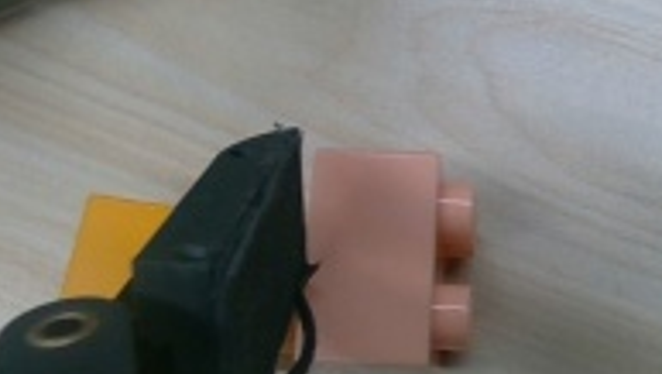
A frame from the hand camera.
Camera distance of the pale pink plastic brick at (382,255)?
0.111 m.
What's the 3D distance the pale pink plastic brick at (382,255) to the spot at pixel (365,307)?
0.008 m.
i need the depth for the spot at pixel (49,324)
0.071 m.
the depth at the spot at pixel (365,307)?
0.110 m.
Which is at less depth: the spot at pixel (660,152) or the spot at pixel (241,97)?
The spot at pixel (660,152).
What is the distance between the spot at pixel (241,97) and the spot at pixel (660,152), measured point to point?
0.085 m.
